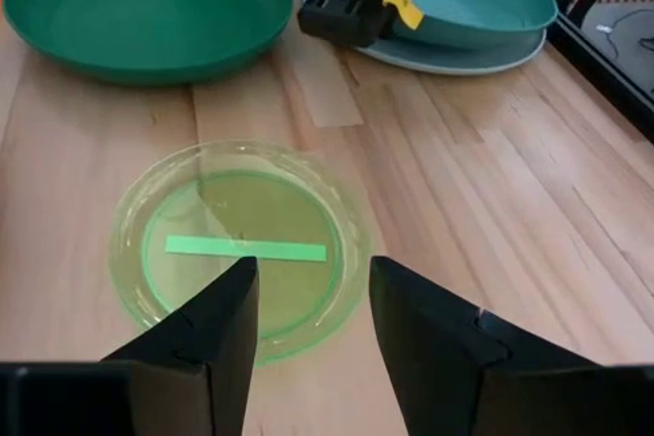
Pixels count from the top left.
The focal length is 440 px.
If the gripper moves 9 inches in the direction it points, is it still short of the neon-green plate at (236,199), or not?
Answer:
no
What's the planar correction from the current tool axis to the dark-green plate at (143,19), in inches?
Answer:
Roughly 5.5 inches to the left and 2.8 inches up.
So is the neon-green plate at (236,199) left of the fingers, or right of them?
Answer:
left
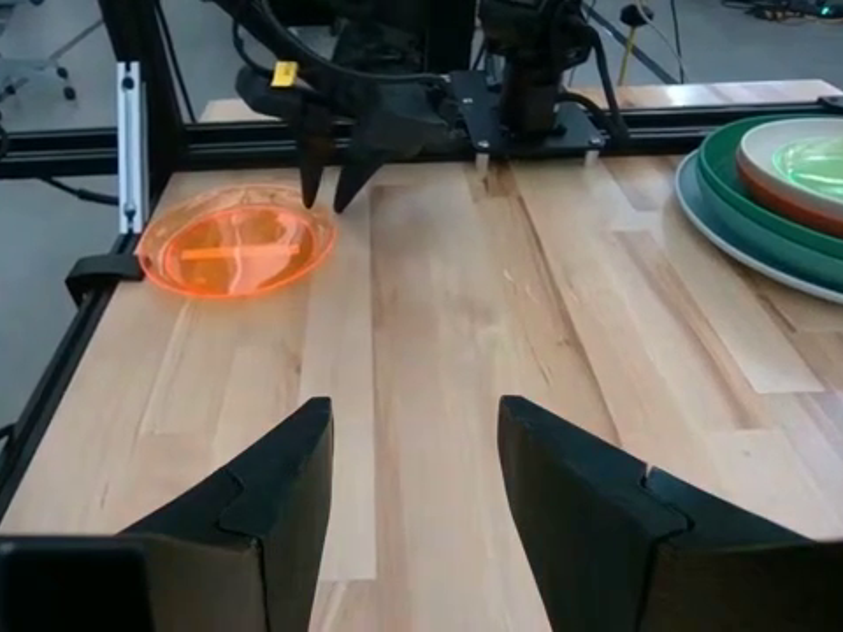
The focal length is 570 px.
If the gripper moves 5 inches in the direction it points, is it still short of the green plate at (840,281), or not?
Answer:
yes
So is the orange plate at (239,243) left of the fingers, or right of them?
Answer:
left
